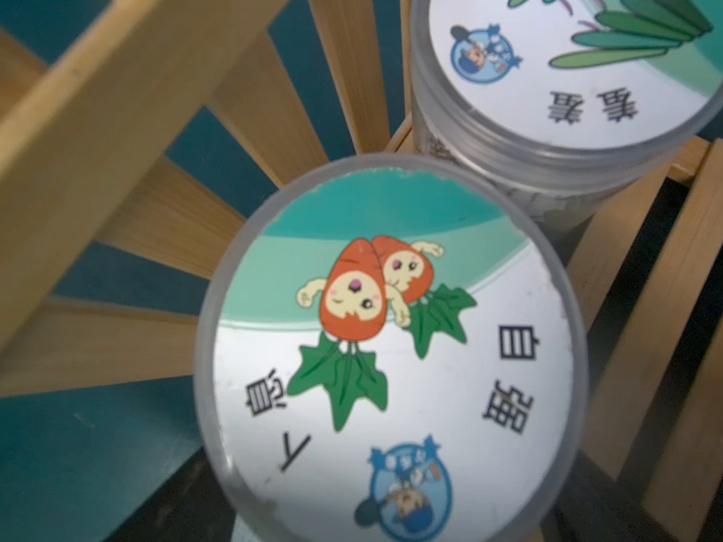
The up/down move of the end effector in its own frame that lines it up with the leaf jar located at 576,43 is 90 mm up.
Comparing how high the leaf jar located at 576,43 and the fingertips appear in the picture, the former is higher.
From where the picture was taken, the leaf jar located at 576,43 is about 90 mm away.
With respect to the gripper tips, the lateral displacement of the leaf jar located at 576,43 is 47 mm to the right.
